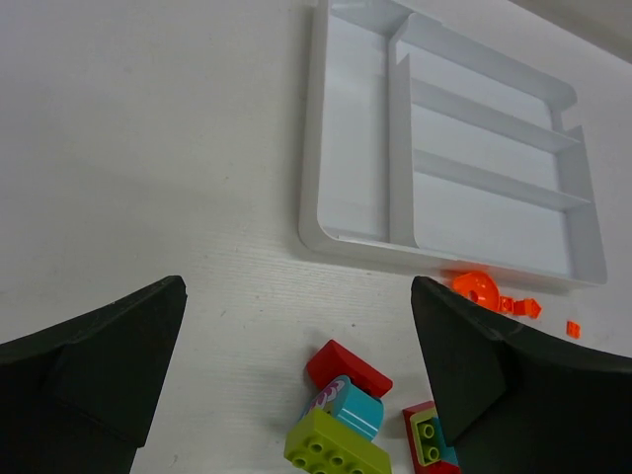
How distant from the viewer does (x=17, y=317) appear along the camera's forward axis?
23.9 centimetres

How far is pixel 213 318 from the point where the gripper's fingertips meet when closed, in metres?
0.159

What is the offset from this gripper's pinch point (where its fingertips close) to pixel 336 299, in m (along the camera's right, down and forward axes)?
(0.021, 0.032, 0.178)

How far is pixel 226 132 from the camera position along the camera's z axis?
326 mm

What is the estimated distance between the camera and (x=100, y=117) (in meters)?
0.289

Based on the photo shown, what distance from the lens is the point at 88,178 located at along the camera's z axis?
27.5cm

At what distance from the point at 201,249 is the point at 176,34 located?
0.192 meters

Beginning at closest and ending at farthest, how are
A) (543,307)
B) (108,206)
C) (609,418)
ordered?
(609,418) < (108,206) < (543,307)

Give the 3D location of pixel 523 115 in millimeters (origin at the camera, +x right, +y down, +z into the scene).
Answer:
(263, -163, 490)

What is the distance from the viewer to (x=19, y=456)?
0.068m

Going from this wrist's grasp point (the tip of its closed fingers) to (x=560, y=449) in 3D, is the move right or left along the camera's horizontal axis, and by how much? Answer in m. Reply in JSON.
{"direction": "right", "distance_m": 0.047}

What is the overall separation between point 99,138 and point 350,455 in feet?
0.921

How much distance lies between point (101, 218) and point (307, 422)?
19.8cm

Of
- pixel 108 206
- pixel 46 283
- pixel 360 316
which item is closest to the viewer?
pixel 46 283

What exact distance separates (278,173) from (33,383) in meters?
0.281

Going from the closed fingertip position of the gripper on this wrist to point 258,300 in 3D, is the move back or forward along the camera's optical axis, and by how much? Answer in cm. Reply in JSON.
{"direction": "forward", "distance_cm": 15.2}

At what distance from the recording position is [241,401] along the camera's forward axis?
27.9cm

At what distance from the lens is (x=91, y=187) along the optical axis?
0.275 m

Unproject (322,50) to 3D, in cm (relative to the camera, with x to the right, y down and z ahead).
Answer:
(0.4, -17.3, 34.6)

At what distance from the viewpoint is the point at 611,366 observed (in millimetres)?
60

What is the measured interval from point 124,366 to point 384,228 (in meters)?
0.288

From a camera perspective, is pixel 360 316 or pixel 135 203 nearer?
pixel 135 203

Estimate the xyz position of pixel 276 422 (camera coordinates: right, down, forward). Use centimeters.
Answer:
(-3.1, 13.3, 28.4)

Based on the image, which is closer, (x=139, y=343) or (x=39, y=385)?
(x=39, y=385)

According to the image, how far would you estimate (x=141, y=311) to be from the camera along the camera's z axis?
0.362ft

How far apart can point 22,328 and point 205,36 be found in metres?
0.273
